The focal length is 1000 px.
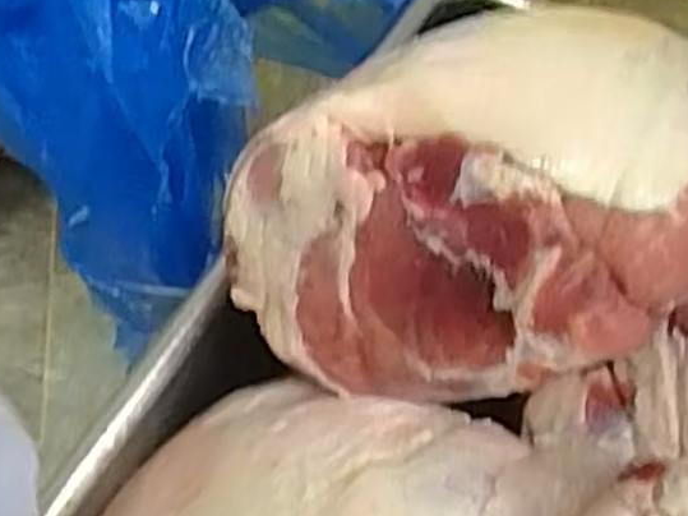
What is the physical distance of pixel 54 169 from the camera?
85.2cm

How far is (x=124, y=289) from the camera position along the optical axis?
3.173ft

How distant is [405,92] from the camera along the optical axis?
1.636 ft

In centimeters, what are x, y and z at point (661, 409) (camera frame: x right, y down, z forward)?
(18.5, 8.8, 56.8)

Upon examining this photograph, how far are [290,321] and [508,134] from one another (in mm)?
154

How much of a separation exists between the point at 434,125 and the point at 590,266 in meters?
0.10

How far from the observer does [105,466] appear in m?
0.60

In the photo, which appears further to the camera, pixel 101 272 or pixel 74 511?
pixel 101 272

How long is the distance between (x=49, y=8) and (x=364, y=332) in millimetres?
333

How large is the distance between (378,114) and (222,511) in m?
0.23

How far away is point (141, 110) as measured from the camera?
689mm

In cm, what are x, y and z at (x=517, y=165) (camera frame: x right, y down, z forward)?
(8.1, -4.3, 46.0)

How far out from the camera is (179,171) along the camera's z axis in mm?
822

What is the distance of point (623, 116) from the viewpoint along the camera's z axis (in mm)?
457

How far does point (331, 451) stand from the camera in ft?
1.74

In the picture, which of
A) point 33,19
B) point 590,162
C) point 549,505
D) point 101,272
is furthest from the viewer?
point 101,272

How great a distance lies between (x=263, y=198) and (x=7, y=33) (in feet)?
1.00

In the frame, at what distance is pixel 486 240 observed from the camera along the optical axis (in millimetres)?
467

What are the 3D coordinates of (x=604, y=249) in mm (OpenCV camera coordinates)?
(119, -4, 448)

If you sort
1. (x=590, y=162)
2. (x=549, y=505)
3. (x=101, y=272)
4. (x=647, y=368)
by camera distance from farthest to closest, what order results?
(x=101, y=272), (x=647, y=368), (x=549, y=505), (x=590, y=162)

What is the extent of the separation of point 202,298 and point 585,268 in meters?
0.26

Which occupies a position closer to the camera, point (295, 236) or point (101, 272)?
point (295, 236)

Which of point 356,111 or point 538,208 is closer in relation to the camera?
point 538,208
